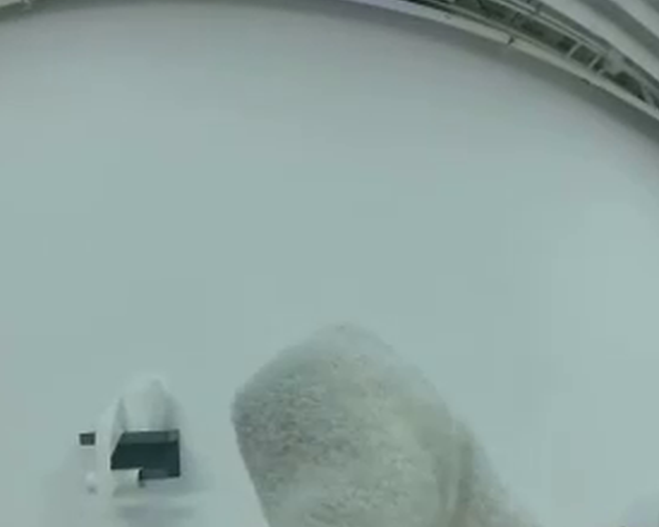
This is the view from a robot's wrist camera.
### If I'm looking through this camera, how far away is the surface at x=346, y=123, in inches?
approx. 41.3 inches

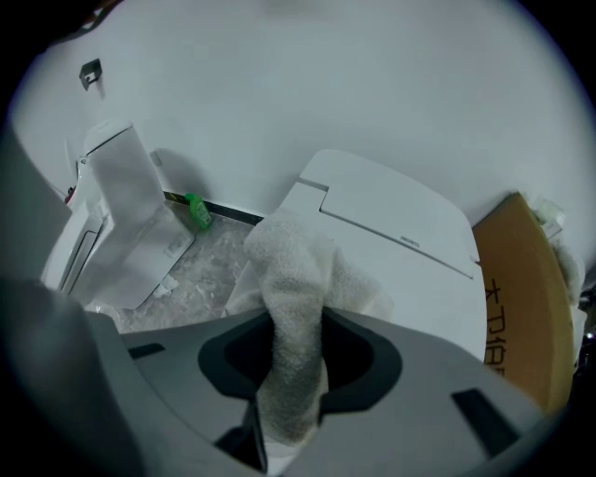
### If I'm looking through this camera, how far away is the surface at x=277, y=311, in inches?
approx. 3.6 inches

